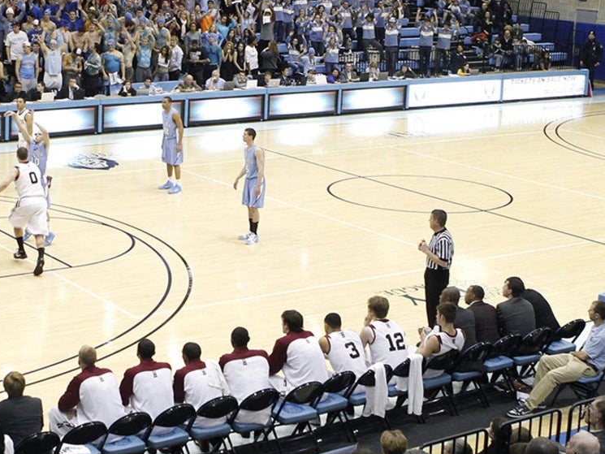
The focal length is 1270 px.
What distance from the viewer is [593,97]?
123 feet

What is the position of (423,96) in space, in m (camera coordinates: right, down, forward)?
(3.15, -3.42, 33.50)

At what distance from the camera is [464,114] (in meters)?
33.0

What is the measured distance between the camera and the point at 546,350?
12657 millimetres

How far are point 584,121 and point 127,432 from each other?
2444cm

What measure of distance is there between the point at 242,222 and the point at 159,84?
414 inches

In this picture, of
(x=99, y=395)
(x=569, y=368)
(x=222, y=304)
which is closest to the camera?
(x=99, y=395)

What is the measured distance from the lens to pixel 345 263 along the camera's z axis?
17588 millimetres

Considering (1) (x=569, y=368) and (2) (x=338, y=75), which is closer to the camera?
(1) (x=569, y=368)

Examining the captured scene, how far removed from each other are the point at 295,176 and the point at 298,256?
607cm

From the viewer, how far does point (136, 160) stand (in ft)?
82.7

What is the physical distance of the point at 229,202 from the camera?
21.4 m

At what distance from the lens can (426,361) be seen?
11650 millimetres

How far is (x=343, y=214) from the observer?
20663 millimetres

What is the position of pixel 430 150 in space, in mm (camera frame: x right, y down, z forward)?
(2709, -1620, 27188)

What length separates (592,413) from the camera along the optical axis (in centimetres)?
892

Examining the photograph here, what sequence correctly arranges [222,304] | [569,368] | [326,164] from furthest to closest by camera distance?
[326,164]
[222,304]
[569,368]

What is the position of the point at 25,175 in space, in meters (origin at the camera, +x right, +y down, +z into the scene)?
(-3.61, -0.67, 16.33)

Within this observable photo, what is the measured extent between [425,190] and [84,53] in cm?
1072

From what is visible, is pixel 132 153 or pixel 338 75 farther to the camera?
pixel 338 75

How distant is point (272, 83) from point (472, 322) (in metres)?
20.1

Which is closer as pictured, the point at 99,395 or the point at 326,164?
the point at 99,395

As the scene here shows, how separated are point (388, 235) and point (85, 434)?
10383 mm
